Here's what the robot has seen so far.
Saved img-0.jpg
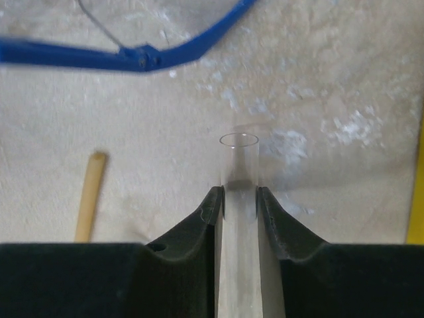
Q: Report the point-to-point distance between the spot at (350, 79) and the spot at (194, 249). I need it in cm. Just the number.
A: 10.4
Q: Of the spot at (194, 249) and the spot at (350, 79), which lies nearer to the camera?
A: spot at (194, 249)
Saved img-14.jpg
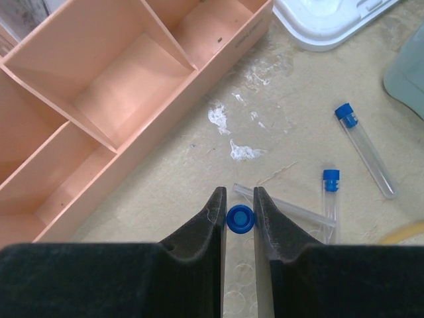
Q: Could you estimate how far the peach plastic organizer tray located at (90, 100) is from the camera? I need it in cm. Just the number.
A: 22.2
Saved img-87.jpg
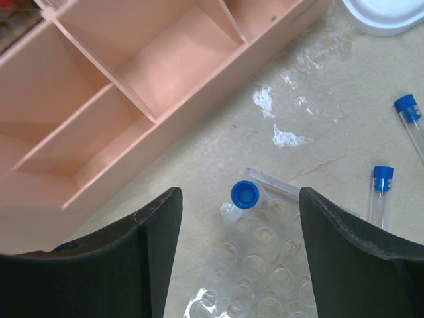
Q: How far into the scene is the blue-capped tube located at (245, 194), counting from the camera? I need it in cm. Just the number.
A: 12.8
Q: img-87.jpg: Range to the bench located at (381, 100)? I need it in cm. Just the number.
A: 20.3
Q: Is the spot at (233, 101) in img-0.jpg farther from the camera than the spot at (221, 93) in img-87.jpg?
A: no
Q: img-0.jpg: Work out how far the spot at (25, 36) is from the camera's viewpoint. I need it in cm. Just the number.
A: 13.7
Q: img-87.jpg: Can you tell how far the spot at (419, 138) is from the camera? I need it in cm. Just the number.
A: 19.1
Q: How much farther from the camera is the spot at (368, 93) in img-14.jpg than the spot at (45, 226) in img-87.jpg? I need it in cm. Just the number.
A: 3.8
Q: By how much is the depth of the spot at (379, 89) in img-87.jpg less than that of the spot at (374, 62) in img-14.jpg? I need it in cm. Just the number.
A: 3.1
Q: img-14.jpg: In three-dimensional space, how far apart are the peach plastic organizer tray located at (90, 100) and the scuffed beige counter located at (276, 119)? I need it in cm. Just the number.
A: 14.3
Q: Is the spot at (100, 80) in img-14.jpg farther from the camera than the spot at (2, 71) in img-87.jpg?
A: yes
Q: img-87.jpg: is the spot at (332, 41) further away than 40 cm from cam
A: no
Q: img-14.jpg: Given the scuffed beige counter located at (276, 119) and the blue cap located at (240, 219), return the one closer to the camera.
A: blue cap
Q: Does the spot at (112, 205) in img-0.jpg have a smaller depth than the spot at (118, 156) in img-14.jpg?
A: yes
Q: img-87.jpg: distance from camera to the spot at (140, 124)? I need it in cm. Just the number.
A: 22.2
